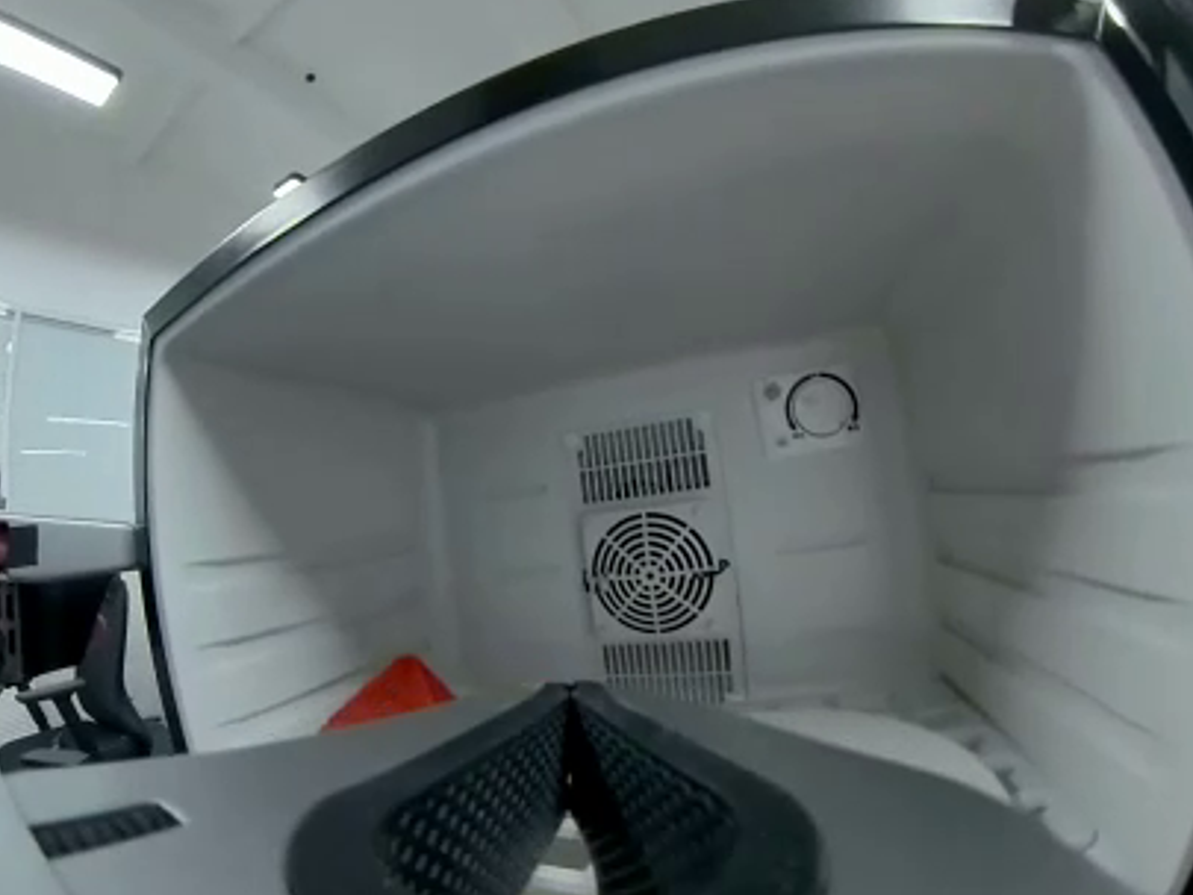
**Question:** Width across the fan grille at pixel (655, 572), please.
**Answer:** 0.083 metres

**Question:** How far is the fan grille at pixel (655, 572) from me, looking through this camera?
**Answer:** 0.289 metres

